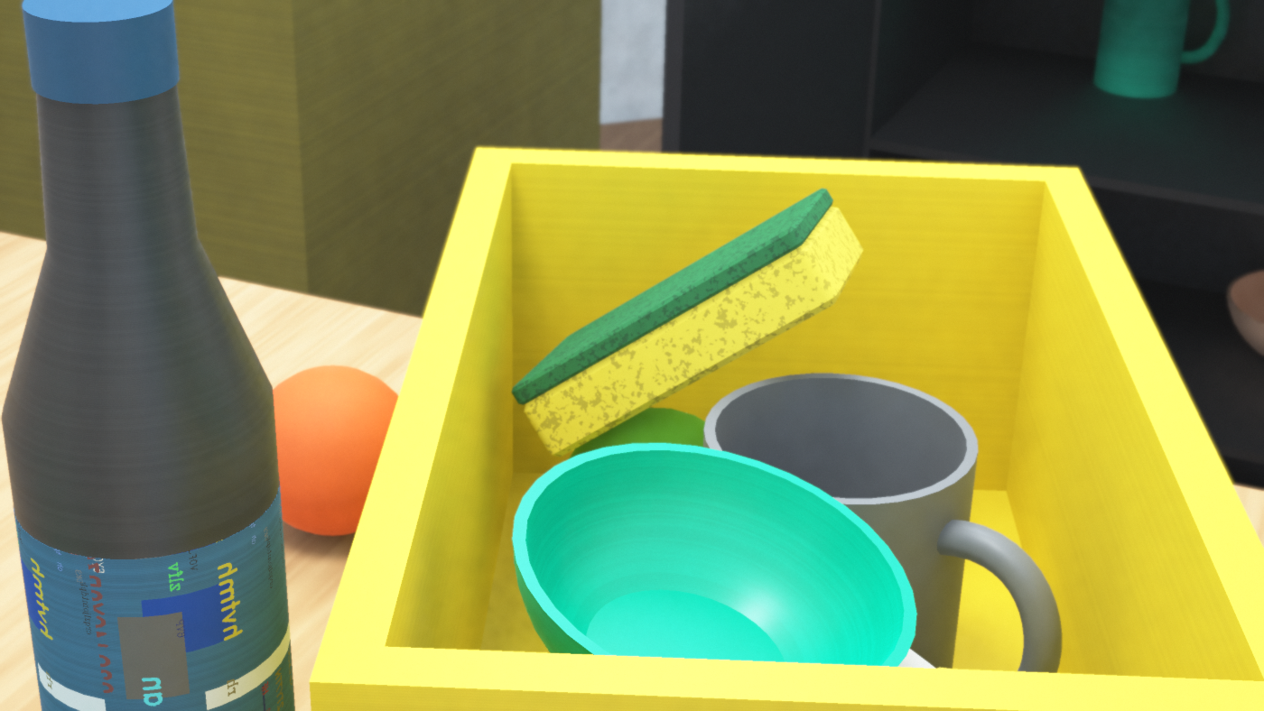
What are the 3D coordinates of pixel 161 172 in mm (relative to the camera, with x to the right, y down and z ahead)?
(-98, -38, 400)

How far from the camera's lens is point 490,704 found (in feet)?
1.219

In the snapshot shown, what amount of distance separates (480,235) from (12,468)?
0.185 meters

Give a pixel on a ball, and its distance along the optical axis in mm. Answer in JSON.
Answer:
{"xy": [329, 445], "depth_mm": 611}

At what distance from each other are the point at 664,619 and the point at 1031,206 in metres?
0.235

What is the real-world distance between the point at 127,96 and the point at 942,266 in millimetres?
325

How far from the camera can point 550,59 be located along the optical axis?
187.4cm

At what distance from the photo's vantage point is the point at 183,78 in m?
1.481

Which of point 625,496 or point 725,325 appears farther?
point 725,325

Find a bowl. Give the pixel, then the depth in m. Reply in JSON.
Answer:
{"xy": [704, 563], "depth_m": 0.478}

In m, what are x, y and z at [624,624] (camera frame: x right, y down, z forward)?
(-0.002, 0.065, 0.458)

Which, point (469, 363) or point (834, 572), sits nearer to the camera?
point (834, 572)

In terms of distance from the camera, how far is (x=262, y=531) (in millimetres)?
437

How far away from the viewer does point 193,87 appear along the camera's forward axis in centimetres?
148.1

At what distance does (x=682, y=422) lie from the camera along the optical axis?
58.2cm

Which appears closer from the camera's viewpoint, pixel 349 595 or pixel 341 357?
pixel 349 595

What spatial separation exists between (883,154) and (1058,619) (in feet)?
3.482

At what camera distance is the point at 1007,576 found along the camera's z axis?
19.56 inches

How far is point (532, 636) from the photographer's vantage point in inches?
23.20
